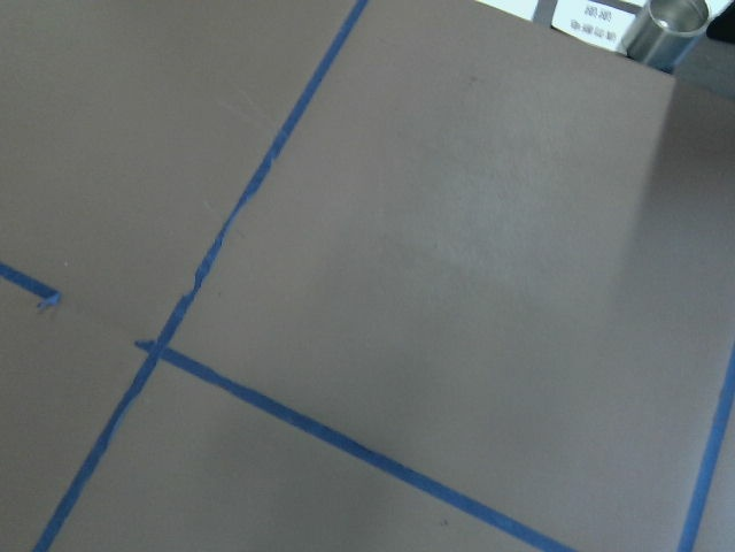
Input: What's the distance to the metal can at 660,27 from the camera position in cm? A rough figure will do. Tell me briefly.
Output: 47 cm from the camera.
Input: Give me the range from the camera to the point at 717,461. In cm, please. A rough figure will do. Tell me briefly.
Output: It's 39 cm away.
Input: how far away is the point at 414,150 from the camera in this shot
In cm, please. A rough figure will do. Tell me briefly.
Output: The camera is 45 cm from the point at 414,150.
